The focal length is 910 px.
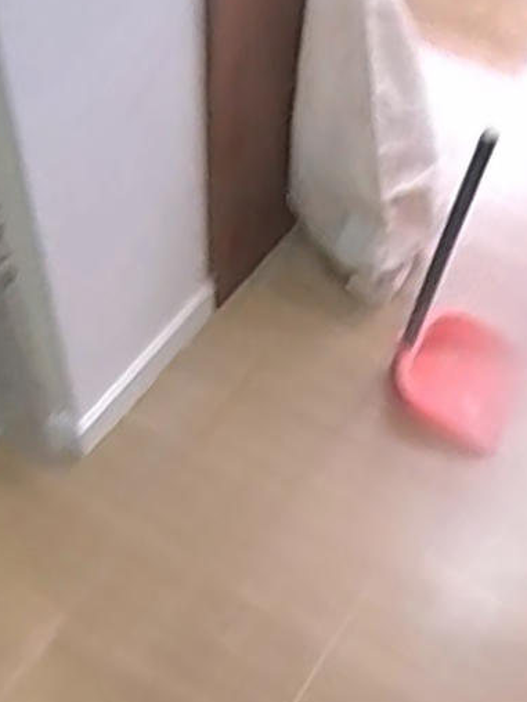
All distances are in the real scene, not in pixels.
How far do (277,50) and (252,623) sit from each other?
100.1 centimetres

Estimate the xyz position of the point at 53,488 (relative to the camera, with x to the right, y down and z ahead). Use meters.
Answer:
(-0.366, 0.240, 1.587)

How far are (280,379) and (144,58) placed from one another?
2.080 ft

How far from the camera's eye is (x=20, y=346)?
141.4cm

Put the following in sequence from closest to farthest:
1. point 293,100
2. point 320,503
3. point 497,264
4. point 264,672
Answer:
point 264,672 → point 320,503 → point 293,100 → point 497,264

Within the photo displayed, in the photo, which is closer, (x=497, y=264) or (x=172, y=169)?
(x=172, y=169)

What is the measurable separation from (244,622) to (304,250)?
90.7cm

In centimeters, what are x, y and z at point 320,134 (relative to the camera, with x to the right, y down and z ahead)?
(11.0, -41.4, 178.4)

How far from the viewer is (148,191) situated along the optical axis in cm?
164.6

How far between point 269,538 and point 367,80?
2.678 feet

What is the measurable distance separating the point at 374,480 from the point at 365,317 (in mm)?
445

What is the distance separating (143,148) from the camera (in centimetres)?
158.7

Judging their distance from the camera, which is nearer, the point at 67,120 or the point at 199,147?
the point at 67,120

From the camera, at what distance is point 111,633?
1.475 m

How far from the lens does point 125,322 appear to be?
5.806 ft

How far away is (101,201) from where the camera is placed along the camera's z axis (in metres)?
1.608

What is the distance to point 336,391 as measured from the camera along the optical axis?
1772mm

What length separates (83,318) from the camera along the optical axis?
171.8 centimetres

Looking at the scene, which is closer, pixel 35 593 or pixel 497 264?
pixel 35 593

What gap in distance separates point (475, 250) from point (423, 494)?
74.3 centimetres

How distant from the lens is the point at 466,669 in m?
1.430

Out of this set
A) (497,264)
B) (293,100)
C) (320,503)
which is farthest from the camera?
(497,264)

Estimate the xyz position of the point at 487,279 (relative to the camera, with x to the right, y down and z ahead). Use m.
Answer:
(0.516, -0.163, 2.098)
